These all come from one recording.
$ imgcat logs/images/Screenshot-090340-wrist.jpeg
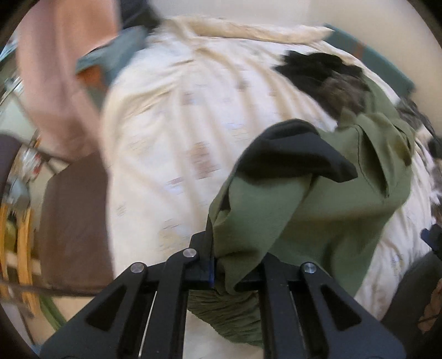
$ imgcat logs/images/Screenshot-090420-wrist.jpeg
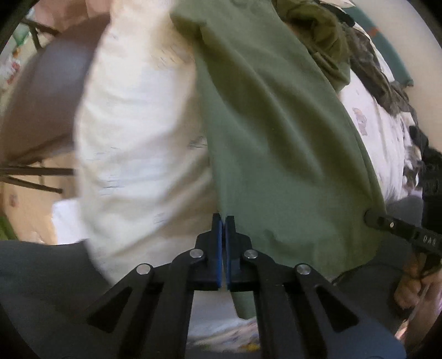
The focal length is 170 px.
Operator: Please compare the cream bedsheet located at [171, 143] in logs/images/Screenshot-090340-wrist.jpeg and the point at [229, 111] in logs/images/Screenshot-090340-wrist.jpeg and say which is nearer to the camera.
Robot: the cream bedsheet located at [171, 143] in logs/images/Screenshot-090340-wrist.jpeg
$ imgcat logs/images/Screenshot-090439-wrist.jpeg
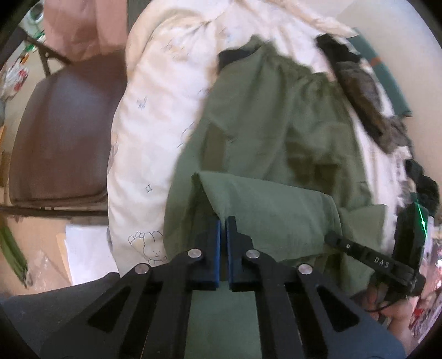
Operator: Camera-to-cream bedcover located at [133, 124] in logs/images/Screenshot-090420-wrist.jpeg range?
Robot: roughly 14.6 centimetres
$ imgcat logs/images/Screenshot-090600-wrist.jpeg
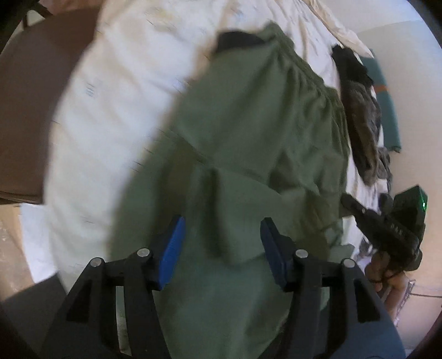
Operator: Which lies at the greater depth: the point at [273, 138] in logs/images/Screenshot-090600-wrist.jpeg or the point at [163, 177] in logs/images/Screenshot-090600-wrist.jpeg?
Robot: the point at [273, 138] in logs/images/Screenshot-090600-wrist.jpeg
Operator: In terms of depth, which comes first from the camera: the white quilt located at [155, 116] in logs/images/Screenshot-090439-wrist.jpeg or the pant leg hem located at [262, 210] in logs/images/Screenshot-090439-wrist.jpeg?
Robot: the pant leg hem
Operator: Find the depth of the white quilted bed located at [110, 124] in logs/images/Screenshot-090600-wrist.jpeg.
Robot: roughly 12.2 centimetres
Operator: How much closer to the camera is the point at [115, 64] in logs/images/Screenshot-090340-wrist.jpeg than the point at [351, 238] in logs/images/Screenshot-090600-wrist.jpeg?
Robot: 10.0 centimetres
